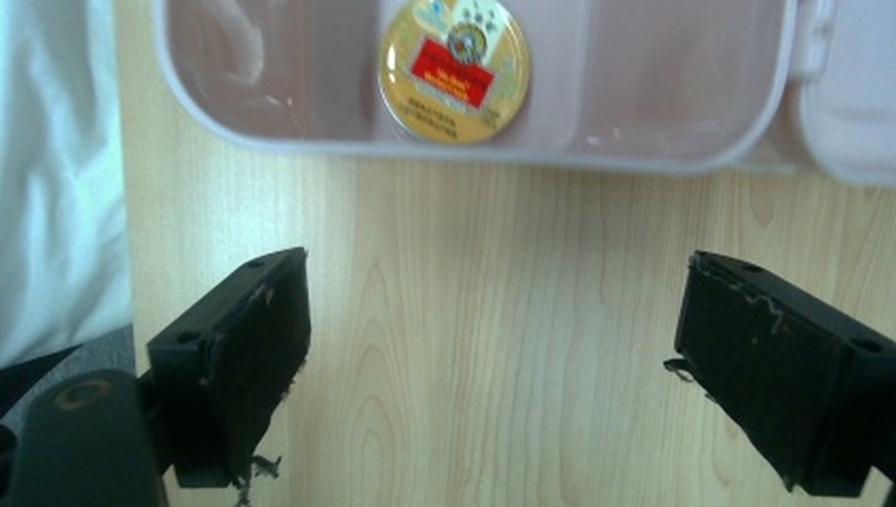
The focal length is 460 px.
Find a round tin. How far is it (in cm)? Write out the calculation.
Location: (453, 51)
Edge pixels: (379, 71), (529, 71)
Size in pixels = 529 - 379 = 150 px
Physical size ≈ 7.3 cm
Distance = focal length · physical size / size in pixels = 460 · 7.3 / 150 = 22.4 cm
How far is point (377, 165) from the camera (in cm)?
23.8
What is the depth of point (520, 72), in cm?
22.4
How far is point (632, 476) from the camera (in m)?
0.285
